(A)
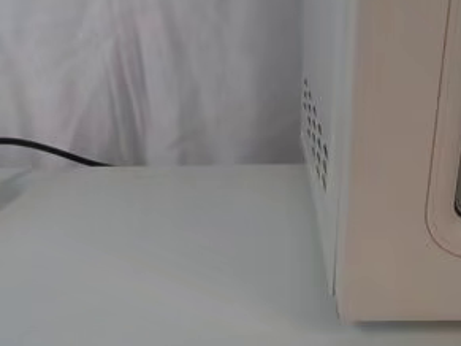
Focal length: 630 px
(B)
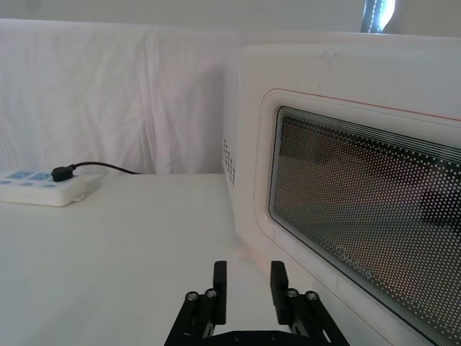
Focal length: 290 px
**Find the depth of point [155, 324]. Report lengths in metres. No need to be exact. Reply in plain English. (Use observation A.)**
From where the picture was taken, point [155, 324] is about 0.36 m away.

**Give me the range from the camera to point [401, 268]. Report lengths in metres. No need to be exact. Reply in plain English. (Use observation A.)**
Point [401, 268] has a depth from the camera of 0.31 m.

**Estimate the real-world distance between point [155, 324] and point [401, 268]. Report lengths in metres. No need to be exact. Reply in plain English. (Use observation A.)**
Point [155, 324] and point [401, 268] sit about 0.14 m from each other.

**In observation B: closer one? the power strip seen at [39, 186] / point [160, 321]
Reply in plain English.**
Looking at the power strip seen at [39, 186] and point [160, 321], the camera sits closer to point [160, 321].

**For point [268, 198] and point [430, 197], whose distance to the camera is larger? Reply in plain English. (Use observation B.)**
Of point [268, 198] and point [430, 197], the more distant from the viewpoint is point [268, 198].

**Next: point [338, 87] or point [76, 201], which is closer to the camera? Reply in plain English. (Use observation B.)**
Of point [338, 87] and point [76, 201], the lower depth value goes to point [338, 87].

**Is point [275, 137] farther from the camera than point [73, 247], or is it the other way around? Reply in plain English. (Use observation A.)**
Of point [275, 137] and point [73, 247], the camera is farther from point [275, 137].

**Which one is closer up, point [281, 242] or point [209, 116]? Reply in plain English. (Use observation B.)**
Looking at point [281, 242] and point [209, 116], what sits nearer the lens is point [281, 242].

